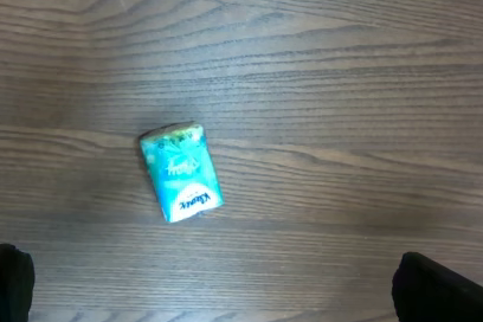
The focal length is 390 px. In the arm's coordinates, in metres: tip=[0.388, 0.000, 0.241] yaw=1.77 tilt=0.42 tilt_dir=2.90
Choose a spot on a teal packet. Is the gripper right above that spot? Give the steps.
Teal packet: at (173, 145)
Spot straight below the gripper: (158, 154)
Gap right in the picture ≈ 0.013 m
Gap up in the picture ≈ 0.008 m
Picture right, in the arm's axes = (cos(yaw), sin(yaw)) = (cos(1.77), sin(1.77)) = (-0.198, 0.980)
Picture up, in the arm's axes = (-sin(yaw), cos(yaw)) = (-0.980, -0.198)
Move = gap right · picture right + gap up · picture up = 0.013 · (-0.198, 0.980) + 0.008 · (-0.980, -0.198) = (-0.010, 0.011) m
New position = tip + move = (0.388, 0.000) + (-0.010, 0.011) = (0.378, 0.011) m
Distance to move = √((-0.010)² + 0.011²) = 0.015 m
Lined up (within 0.02 m)? 0.015 < 0.02, so yes
